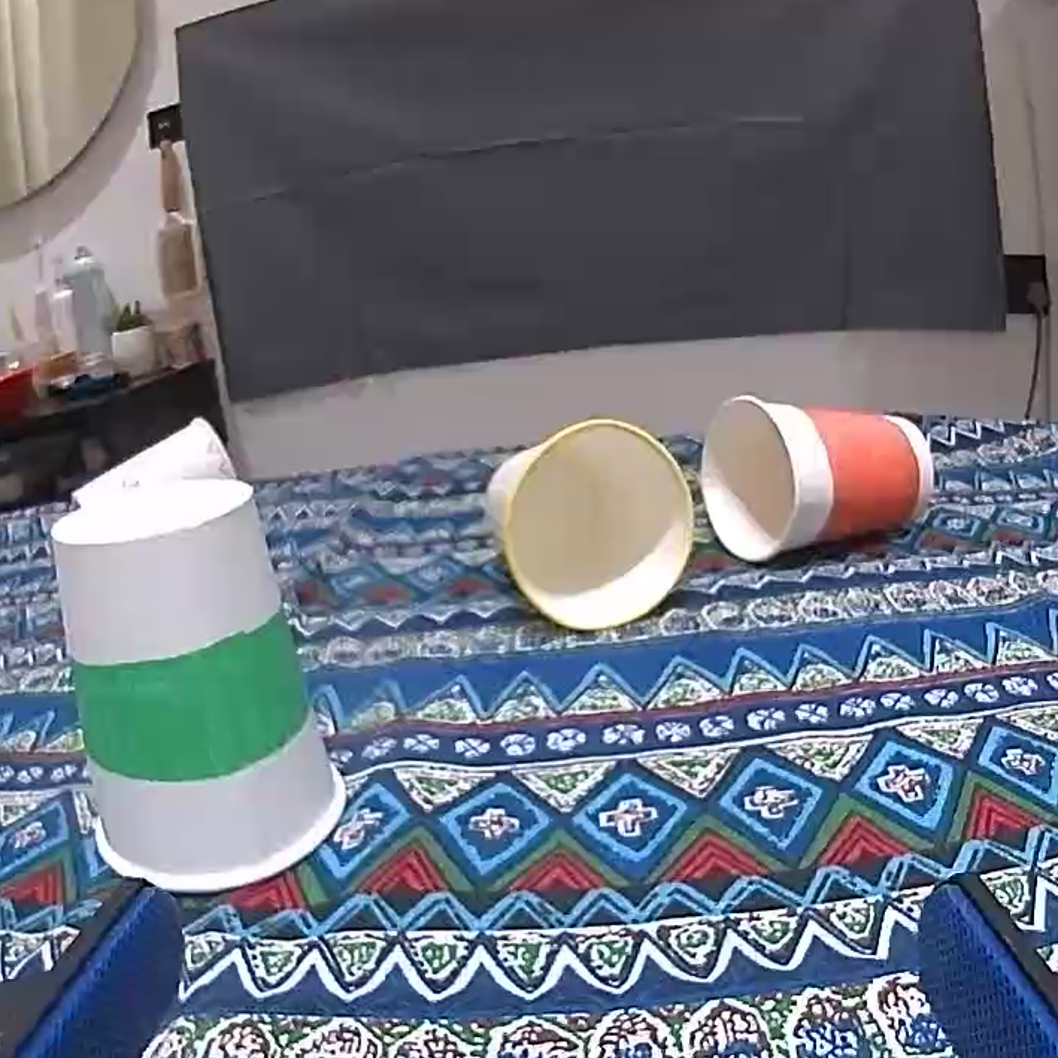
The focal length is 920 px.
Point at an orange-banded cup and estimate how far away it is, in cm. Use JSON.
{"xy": [784, 472], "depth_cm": 37.4}
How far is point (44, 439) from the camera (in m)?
1.134
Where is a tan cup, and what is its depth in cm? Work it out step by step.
Position in the image: (585, 506)
Edges: (508, 564), (687, 485)
Span in the image = √((687 − 508)² + (564 − 485)²) = 196 px
True span ≈ 7.5 cm
Distance = focal length × true span ÷ span in the image = 920 × 7.5 ÷ 196 = 35.2 cm
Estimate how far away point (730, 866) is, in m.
0.206
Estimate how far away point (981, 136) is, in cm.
105.9
